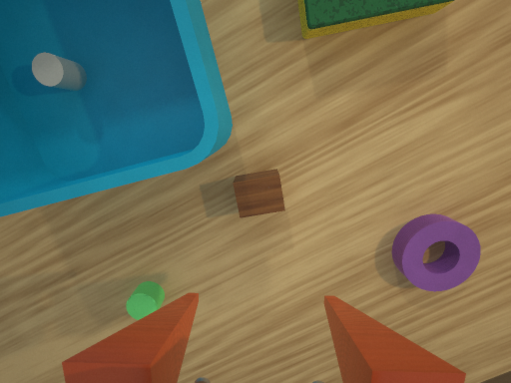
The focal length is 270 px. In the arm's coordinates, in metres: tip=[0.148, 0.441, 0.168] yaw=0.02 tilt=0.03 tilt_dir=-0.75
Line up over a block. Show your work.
Block: at (258, 193)
Spot straight below the gripper: (259, 227)
Gap right in the picture ≈ 0.000 m
Gap up in the picture ≈ 0.039 m
Picture right, in the arm's axes = (cos(yaw), sin(yaw)) = (cos(0.02), sin(0.02)) = (1.000, 0.020)
Picture up, in the arm's axes = (-sin(yaw), cos(yaw)) = (-0.020, 1.000)
Move = gap right × picture right + gap up × picture up = 0.000 × (1.000, 0.020) + 0.039 × (-0.020, 1.000) = (-0.001, 0.039) m
Goal = tip + move = (0.148, 0.441) + (-0.001, 0.039) = (0.147, 0.480) m
Length of the move = √((-0.001)² + 0.039²) = 0.039 m
Lined up before the move (within 0.02 m)? 0.039 ≥ 0.02, so no
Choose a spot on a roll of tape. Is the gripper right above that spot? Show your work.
Roll of tape: at (448, 263)
Spot straight below the gripper: (259, 227)
Gap right in the picture ≈ 0.171 m
Gap up in the picture ≈ -0.030 m
Picture right, in the arm's axes = (cos(yaw), sin(yaw)) = (cos(0.02), sin(0.02)) = (1.000, 0.020)
Picture up, in the arm's axes = (-sin(yaw), cos(yaw)) = (-0.020, 1.000)
Move = gap right × picture right + gap up × picture up = 0.171 × (1.000, 0.020) + (-0.030) × (-0.020, 1.000) = (0.172, -0.027) m
Goal = tip + move = (0.148, 0.441) + (0.172, -0.027) = (0.320, 0.414) m
Length of the move = √(0.172² + (-0.027)²) = 0.174 m
Lined up (within 0.02 m)? 0.174 ≥ 0.02, so no
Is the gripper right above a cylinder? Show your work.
Cylinder: at (145, 299)
Spot straight below the gripper: (259, 227)
Gap right in the picture ≈ -0.103 m
Gap up in the picture ≈ -0.062 m
Picture right, in the arm's axes = (cos(yaw), sin(yaw)) = (cos(0.02), sin(0.02)) = (1.000, 0.020)
Picture up, in the arm's axes = (-sin(yaw), cos(yaw)) = (-0.020, 1.000)
Move = gap right × picture right + gap up × picture up = -0.103 × (1.000, 0.020) + (-0.062) × (-0.020, 1.000) = (-0.102, -0.064) m
Goal = tip + move = (0.148, 0.441) + (-0.102, -0.064) = (0.046, 0.377) m
Length of the move = √((-0.102)² + (-0.064)²) = 0.120 m
Lined up (within 0.02 m)? 0.120 ≥ 0.02, so no
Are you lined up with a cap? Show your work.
Cap: at (58, 72)
Spot straight below the gripper: (259, 227)
Gap right in the picture ≈ -0.143 m
Gap up in the picture ≈ 0.128 m
Picture right, in the arm's axes = (cos(yaw), sin(yaw)) = (cos(0.02), sin(0.02)) = (1.000, 0.020)
Picture up, in the arm's axes = (-sin(yaw), cos(yaw)) = (-0.020, 1.000)
Move = gap right × picture right + gap up × picture up = -0.143 × (1.000, 0.020) + 0.128 × (-0.020, 1.000) = (-0.146, 0.125) m
Goal = tip + move = (0.148, 0.441) + (-0.146, 0.125) = (0.002, 0.566) m
Length of the move = √((-0.146)² + 0.125²) = 0.192 m
Lined up (within 0.02 m)? 0.192 ≥ 0.02, so no
